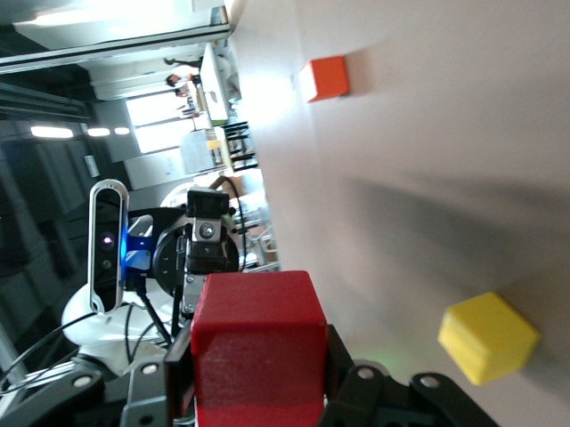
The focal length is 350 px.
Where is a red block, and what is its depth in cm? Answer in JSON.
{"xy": [258, 342], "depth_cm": 12.9}
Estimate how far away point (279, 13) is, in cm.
66.4
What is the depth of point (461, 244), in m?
0.33
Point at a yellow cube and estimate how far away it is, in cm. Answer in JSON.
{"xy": [485, 337], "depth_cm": 26.8}
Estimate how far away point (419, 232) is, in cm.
39.3
